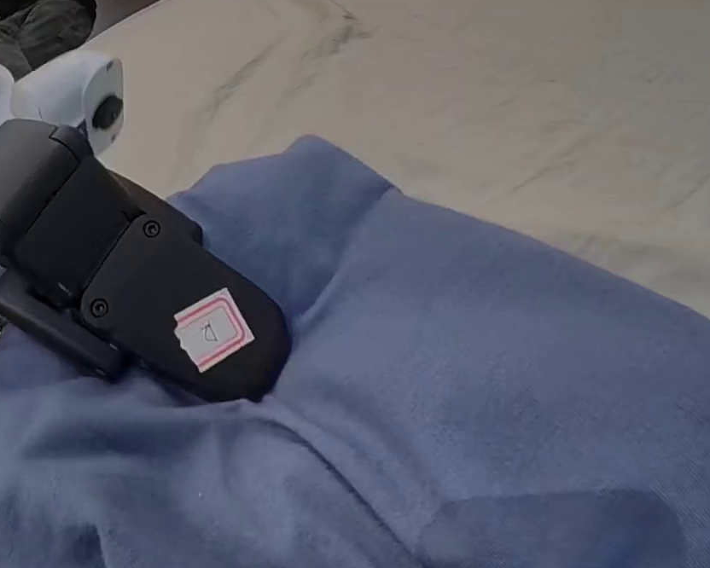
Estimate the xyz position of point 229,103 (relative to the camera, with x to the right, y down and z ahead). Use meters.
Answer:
(-0.096, -0.135, 0.347)

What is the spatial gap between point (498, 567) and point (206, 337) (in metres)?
0.101

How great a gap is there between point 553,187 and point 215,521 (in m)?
0.189

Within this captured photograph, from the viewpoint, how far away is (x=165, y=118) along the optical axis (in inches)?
14.39

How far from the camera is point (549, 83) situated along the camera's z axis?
0.287 m

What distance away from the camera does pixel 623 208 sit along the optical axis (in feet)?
0.628

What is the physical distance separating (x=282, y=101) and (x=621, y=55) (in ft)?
0.821

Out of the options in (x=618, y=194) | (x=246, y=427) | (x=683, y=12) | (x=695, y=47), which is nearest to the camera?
(x=246, y=427)

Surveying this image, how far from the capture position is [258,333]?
14.5 centimetres

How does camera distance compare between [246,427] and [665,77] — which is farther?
[665,77]

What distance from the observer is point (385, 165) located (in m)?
0.241

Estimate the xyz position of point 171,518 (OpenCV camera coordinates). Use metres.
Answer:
(-0.050, 0.055, 0.109)

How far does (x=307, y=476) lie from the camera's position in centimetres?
11.3

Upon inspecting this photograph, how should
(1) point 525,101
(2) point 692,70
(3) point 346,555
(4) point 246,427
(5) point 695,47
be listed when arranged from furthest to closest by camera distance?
1. (5) point 695,47
2. (2) point 692,70
3. (1) point 525,101
4. (4) point 246,427
5. (3) point 346,555

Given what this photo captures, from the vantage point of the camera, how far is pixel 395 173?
0.766ft

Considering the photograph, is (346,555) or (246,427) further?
(246,427)

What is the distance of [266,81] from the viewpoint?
0.363 metres

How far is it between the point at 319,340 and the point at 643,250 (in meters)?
0.131

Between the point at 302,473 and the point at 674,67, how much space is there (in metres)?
0.381

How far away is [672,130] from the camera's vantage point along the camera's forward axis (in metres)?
0.235

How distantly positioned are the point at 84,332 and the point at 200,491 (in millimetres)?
57

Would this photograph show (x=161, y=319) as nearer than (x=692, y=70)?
Yes

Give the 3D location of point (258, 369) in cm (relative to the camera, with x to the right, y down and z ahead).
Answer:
(-2.8, 2.4, 14.0)
